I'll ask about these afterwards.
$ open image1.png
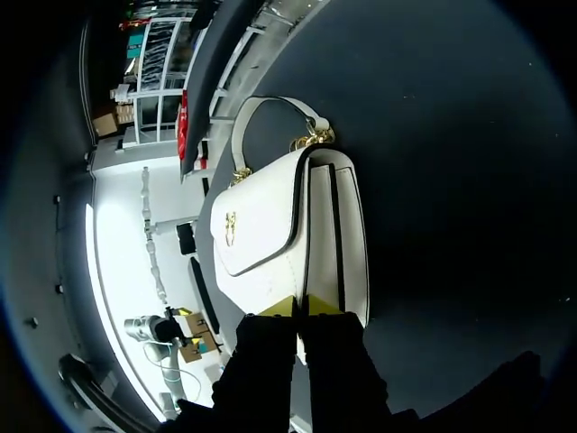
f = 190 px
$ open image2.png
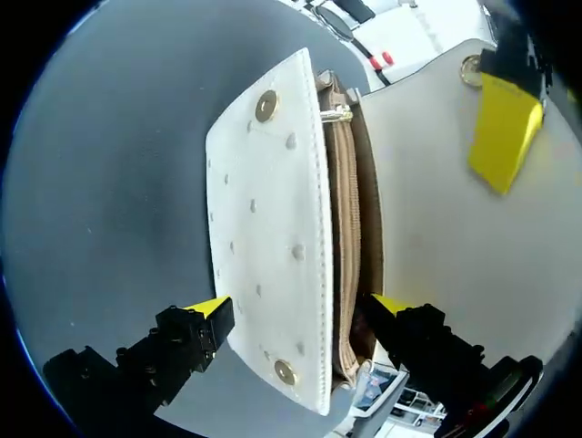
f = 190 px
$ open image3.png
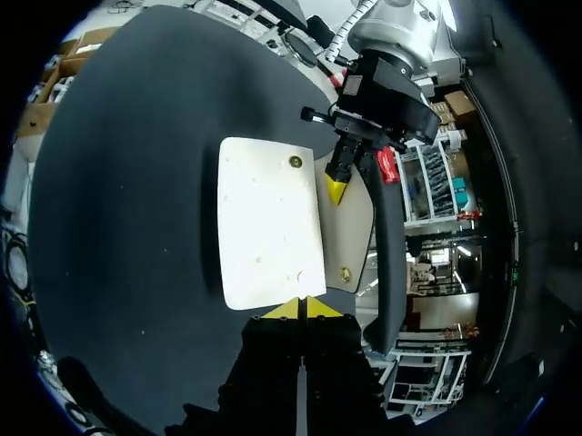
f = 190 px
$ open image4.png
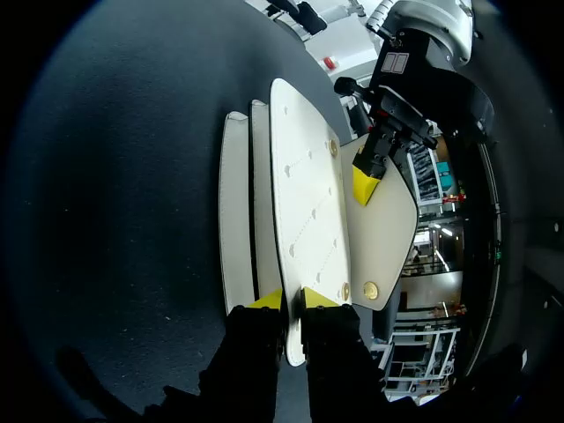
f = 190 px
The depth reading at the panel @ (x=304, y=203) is 12.4 centimeters.
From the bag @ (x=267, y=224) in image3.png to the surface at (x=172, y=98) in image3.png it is 23.2 centimeters.
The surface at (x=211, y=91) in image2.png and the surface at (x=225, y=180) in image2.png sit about 13.2 centimeters from each other.
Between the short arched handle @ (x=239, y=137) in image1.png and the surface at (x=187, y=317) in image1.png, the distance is 280.3 centimeters.
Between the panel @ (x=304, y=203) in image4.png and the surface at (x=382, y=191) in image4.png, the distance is 9.0 centimeters.
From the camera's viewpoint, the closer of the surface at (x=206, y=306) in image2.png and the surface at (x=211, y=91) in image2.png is the surface at (x=206, y=306) in image2.png.
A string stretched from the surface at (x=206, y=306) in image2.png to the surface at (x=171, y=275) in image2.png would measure 9.3 centimeters.
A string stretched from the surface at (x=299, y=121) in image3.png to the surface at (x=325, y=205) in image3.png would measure 28.5 centimeters.
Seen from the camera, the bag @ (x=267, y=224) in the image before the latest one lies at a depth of 21.5 centimeters.
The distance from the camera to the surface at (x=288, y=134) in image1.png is 17.7 centimeters.
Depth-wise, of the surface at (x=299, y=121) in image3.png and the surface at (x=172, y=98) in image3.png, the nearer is the surface at (x=172, y=98) in image3.png.
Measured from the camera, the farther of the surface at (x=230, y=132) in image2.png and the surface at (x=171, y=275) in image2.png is the surface at (x=171, y=275) in image2.png.
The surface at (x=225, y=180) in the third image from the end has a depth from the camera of 13.0 centimeters.
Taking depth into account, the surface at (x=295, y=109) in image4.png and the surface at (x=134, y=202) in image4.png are 13.4 centimeters apart.
